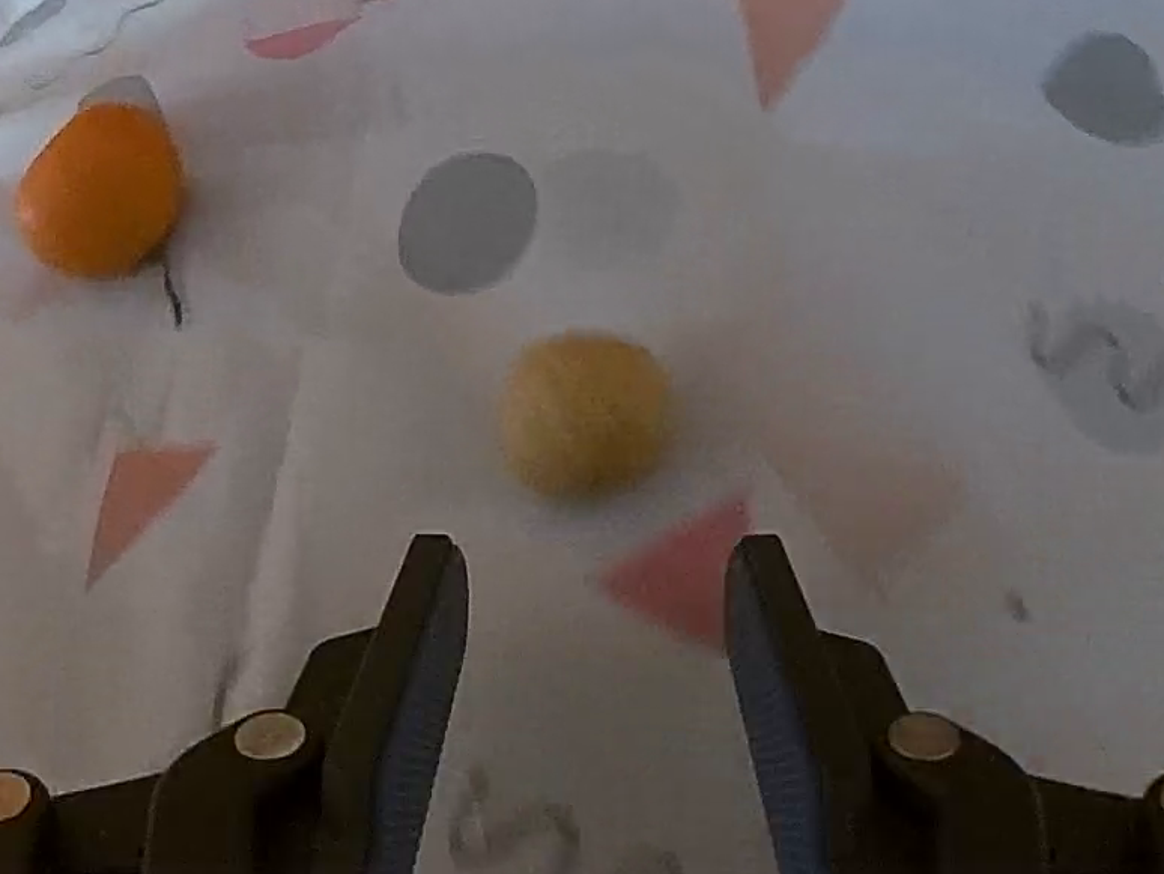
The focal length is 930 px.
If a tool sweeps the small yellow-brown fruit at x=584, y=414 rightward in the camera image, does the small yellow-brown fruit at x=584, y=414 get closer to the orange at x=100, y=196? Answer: no
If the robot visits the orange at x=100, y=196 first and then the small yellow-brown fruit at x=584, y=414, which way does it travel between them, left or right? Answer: right
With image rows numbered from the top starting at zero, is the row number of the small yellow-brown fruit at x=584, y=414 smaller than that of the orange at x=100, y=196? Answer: no
